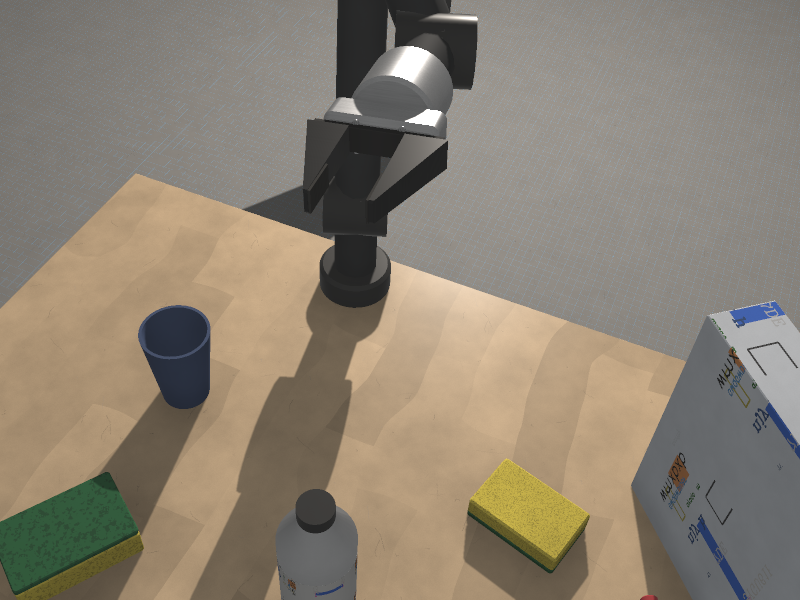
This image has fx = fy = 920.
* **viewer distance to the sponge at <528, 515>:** 83 cm
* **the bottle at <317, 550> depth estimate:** 69 cm
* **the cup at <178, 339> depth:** 92 cm
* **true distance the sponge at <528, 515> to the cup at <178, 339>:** 38 cm
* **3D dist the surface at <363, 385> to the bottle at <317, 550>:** 29 cm
